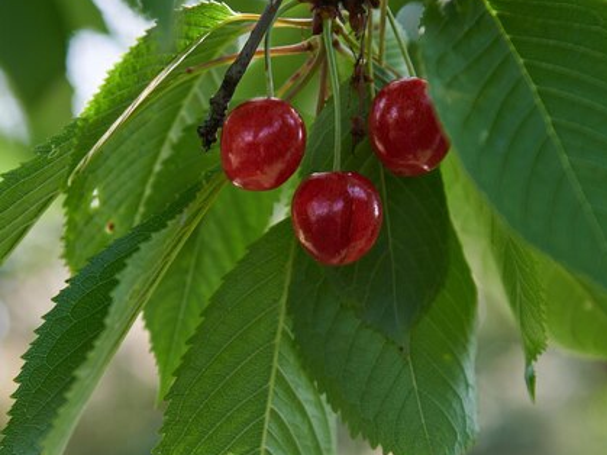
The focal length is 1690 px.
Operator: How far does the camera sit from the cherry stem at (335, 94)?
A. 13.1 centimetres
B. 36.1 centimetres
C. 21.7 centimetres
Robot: B. 36.1 centimetres
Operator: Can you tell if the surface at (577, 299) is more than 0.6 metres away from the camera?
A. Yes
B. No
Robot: B. No
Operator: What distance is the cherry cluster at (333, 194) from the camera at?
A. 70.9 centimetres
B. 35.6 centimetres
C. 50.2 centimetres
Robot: B. 35.6 centimetres
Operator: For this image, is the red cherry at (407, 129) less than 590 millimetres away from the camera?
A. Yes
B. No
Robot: A. Yes
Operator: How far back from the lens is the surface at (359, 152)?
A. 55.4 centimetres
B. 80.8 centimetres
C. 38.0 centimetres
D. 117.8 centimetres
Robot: C. 38.0 centimetres
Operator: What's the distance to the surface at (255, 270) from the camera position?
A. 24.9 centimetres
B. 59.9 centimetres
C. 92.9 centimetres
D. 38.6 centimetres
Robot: D. 38.6 centimetres
